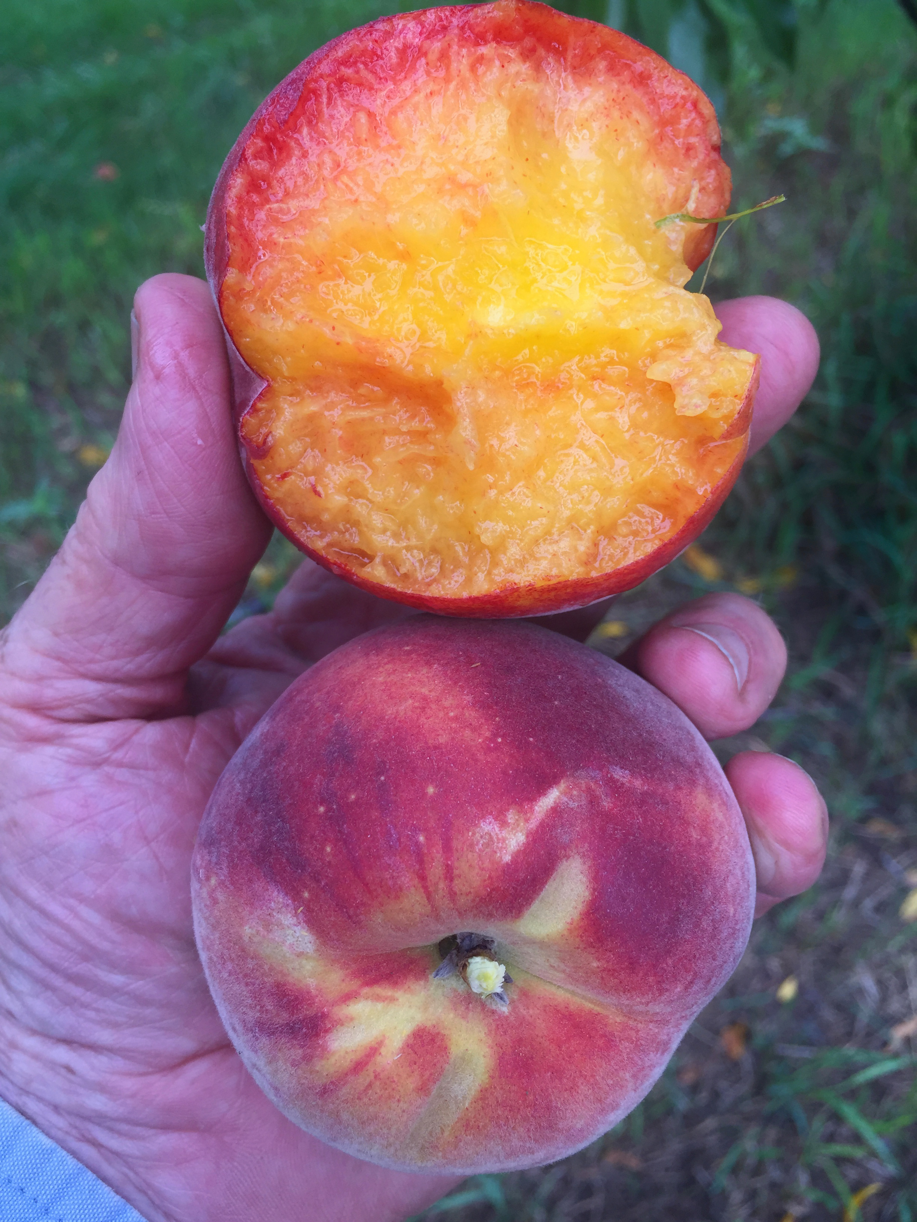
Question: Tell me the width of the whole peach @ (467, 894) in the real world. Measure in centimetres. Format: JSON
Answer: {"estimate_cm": 8.1}

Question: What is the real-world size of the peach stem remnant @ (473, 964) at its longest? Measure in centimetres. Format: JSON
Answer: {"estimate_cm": 1.3}

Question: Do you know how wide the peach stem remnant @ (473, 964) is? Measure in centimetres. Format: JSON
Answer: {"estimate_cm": 0.7}

